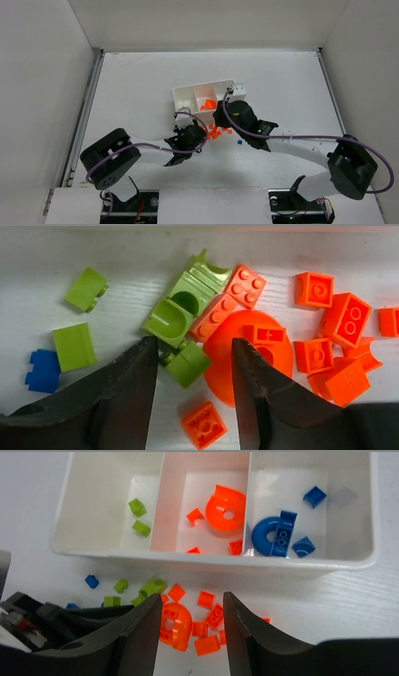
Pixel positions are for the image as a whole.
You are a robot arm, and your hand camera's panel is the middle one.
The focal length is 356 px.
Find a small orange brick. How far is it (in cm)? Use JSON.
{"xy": [204, 425], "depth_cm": 15.8}
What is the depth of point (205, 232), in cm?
16.6
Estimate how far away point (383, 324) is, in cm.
19.5
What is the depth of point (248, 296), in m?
0.167
